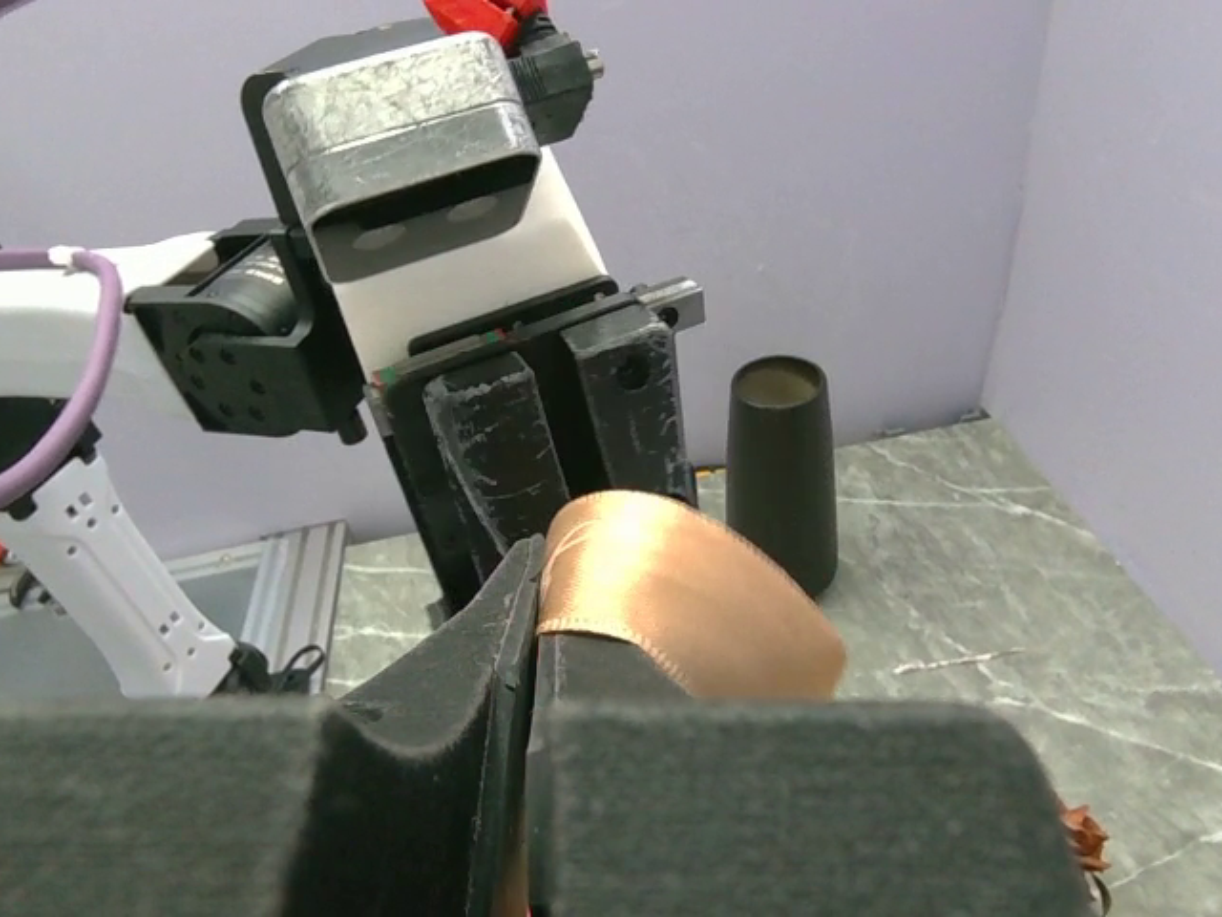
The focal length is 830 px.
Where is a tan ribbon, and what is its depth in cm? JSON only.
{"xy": [655, 577], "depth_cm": 10.8}
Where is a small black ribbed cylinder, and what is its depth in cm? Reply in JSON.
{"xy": [779, 425], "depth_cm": 61.8}
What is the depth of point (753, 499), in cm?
67.6
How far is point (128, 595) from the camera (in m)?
0.51
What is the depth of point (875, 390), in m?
0.89
